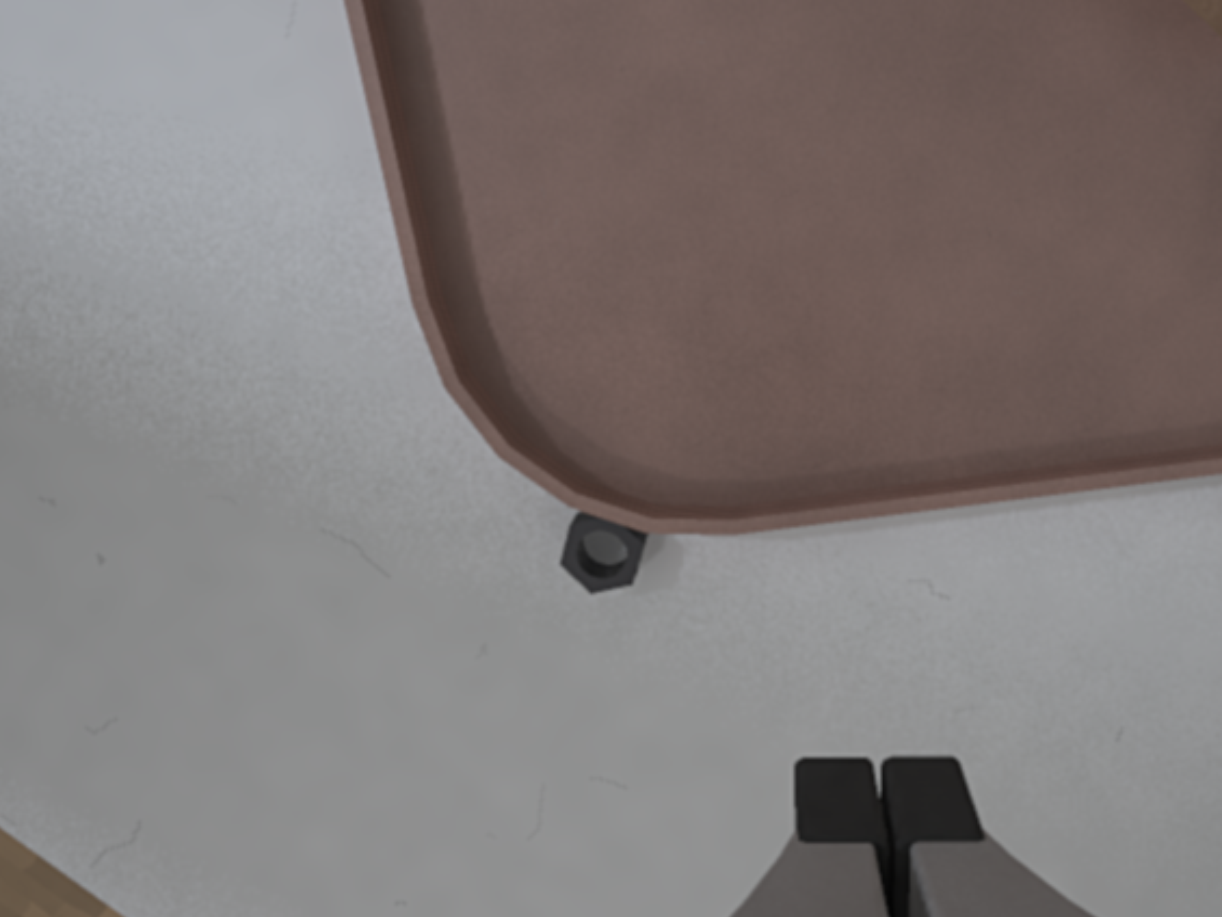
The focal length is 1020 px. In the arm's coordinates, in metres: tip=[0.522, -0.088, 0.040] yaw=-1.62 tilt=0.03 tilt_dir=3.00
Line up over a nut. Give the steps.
Nut: at (593, 569)
Spot straight below the gripper: (829, 523)
Offset right in the image ~ -0.051 m
Offset up in the image ~ -0.008 m
Image right, in the arm's axes = (cos(yaw), sin(yaw)) = (cos(-1.62), sin(-1.62)) = (-0.049, -0.999)
Image up, in the arm's axes = (-sin(yaw), cos(yaw)) = (0.999, -0.049)
Move = offset right * image right + offset up * image up = -0.051 * (-0.049, -0.999) + (-0.008) * (0.999, -0.049) = (-0.005, 0.051) m
New position = tip + move = (0.522, -0.088) + (-0.005, 0.051) = (0.517, -0.037) m
Length of the move = sqrt((-0.005)**2 + 0.051**2) = 0.051 m
Lined up already (within 0.02 m)? 0.051 >= 0.02, so no
